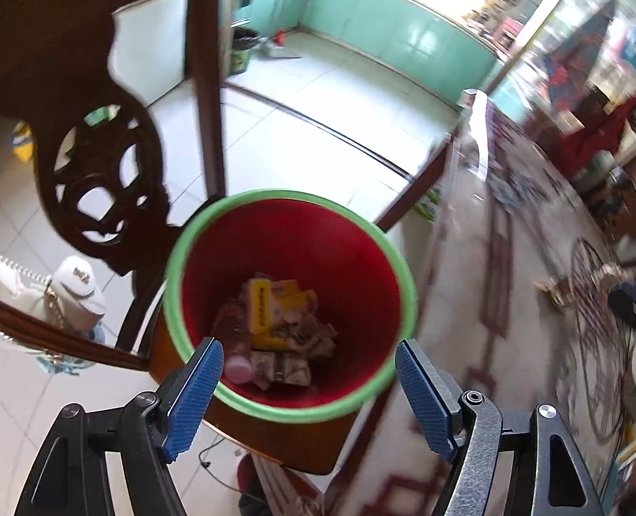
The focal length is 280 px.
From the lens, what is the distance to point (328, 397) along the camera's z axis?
0.254 m

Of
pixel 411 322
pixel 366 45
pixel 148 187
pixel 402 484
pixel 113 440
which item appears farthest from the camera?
pixel 366 45

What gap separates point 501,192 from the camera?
32.5cm

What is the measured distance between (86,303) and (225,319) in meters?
0.198

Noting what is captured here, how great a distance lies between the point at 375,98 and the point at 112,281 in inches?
73.43

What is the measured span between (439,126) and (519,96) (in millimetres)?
1091

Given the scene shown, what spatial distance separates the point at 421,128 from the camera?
5.631ft

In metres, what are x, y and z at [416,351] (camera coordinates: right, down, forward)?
(0.039, 0.036, 0.102)

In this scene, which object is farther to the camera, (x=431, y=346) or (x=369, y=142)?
(x=369, y=142)

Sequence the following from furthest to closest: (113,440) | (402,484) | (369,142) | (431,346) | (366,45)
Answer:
(366,45)
(369,142)
(431,346)
(402,484)
(113,440)

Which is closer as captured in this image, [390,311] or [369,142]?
[390,311]

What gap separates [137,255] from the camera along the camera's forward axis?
317mm

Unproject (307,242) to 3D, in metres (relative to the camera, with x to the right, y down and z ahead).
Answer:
(-0.014, -0.021, 0.371)

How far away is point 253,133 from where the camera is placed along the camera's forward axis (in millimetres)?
1239

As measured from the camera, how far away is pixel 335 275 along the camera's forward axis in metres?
0.389

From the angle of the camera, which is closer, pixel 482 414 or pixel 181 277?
pixel 482 414

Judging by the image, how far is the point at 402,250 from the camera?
3.866ft

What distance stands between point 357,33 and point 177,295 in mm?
2665

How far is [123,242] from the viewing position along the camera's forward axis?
282 mm

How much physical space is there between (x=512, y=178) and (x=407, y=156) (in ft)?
4.078

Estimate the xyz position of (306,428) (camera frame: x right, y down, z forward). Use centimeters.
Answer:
(-1.7, 28.7, 41.5)

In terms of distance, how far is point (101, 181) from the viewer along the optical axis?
0.214 metres

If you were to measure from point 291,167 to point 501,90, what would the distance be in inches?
38.99
